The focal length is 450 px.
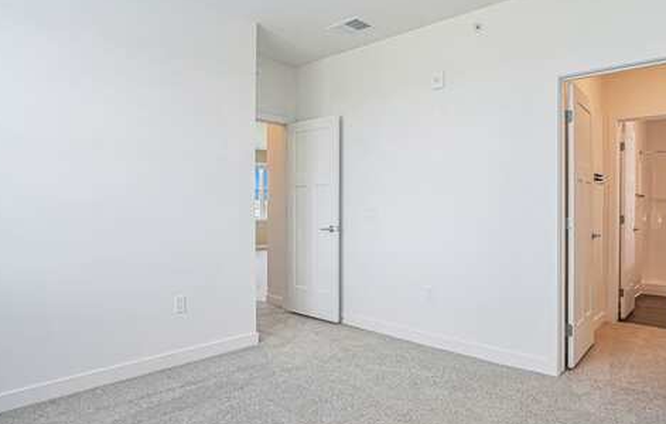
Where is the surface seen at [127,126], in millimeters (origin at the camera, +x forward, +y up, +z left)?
(3255, 591, 1405)

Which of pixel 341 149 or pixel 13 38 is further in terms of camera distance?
pixel 341 149

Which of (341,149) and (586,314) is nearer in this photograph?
(586,314)

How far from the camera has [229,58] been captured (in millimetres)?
3782

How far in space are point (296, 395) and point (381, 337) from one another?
4.63ft

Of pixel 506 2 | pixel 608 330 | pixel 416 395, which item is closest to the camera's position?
pixel 416 395

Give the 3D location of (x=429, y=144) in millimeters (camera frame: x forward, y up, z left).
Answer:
(3846, 583, -846)

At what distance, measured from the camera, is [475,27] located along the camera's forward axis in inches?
138

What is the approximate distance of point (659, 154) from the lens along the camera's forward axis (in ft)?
20.1

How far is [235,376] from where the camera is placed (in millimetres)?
3205

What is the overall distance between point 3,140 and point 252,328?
218 cm

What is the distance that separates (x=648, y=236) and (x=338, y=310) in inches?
193

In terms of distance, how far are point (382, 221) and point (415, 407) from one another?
1953mm

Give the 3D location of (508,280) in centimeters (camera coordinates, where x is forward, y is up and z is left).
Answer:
(330, -52, -134)

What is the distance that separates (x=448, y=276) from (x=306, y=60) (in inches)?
109

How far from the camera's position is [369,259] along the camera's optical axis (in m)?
4.37

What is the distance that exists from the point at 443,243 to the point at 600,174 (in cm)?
180

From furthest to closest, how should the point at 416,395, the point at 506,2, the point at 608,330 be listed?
the point at 608,330 > the point at 506,2 > the point at 416,395

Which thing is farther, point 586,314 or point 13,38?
point 586,314

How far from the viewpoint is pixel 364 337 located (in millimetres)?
4104

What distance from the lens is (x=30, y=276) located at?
113 inches

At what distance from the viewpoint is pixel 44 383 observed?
2.90 metres

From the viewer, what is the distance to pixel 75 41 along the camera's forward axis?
303 cm
